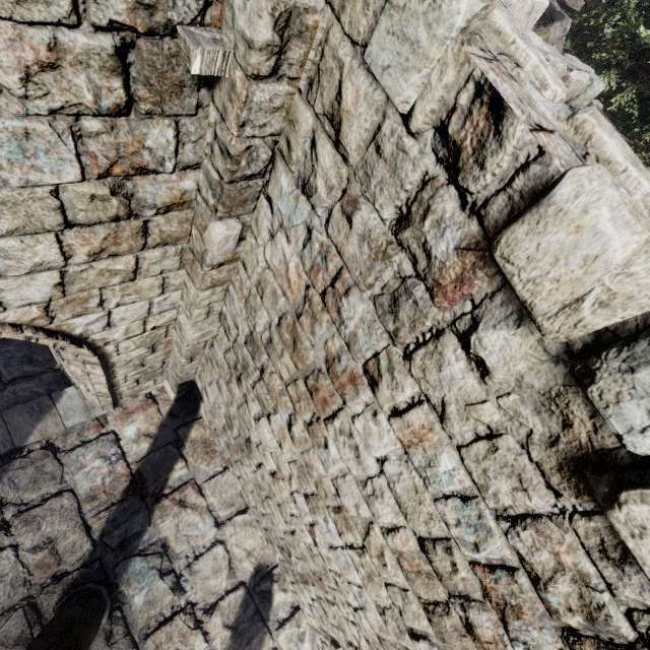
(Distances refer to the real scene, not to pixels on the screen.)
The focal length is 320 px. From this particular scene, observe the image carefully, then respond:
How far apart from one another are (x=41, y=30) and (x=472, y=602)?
3.92 meters

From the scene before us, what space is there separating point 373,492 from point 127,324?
3269 mm

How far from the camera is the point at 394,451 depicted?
90.7 inches

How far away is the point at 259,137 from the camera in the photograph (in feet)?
7.04

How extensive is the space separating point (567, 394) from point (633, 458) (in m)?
0.28

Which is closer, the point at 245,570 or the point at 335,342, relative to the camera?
the point at 335,342

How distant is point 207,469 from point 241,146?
6027 millimetres

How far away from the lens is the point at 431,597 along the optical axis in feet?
8.18

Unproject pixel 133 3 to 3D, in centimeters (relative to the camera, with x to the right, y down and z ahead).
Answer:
(-90, -151, 153)

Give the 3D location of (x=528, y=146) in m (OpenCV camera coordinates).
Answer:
(0.73, -0.63, 1.16)

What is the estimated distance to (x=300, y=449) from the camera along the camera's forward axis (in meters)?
3.50

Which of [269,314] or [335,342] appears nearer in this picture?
[335,342]

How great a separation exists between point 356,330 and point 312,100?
1.43 m

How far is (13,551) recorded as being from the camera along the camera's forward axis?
15.9 ft

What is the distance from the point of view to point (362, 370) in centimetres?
231

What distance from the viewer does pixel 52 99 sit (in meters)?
1.66

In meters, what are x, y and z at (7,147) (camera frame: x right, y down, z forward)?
(-1.69, -0.95, 1.73)

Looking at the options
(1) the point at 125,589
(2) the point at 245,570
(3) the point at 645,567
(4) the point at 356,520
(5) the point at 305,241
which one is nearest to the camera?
(3) the point at 645,567

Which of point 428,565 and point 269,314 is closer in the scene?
point 428,565

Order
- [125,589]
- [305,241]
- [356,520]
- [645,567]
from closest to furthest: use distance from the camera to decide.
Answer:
[645,567], [305,241], [356,520], [125,589]

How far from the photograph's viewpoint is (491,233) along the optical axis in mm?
1350

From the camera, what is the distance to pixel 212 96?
2.08m

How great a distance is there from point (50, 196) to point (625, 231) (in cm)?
291
